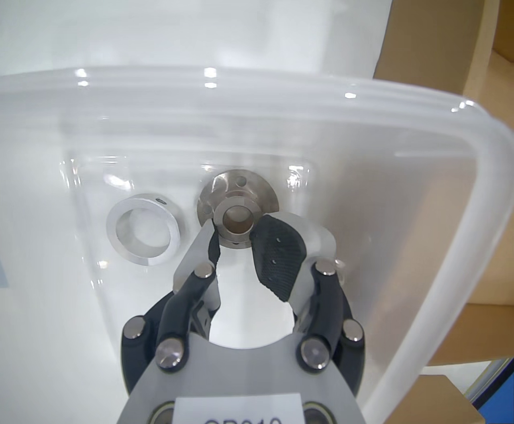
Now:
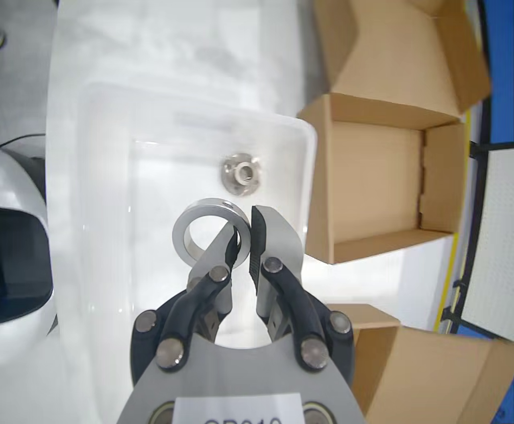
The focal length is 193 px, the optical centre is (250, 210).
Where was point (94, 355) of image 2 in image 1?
[80, 375]
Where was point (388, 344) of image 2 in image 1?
out of view
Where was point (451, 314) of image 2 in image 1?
out of view
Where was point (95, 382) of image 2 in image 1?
[86, 395]
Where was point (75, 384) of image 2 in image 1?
[68, 391]
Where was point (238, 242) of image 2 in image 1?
moved
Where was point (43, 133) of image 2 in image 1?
out of view
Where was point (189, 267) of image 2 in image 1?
hidden
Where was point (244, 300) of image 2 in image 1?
hidden
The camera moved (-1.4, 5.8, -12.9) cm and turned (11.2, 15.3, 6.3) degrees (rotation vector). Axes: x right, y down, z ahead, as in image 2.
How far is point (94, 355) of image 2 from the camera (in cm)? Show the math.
Same point in image 1: (80, 375)
Lens distortion: too large to triangulate
Depth by eye ≈ 23.6 cm
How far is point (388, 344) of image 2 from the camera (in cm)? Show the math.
Same point in image 1: out of view, so can't triangulate
Depth by eye ≈ 31.8 cm
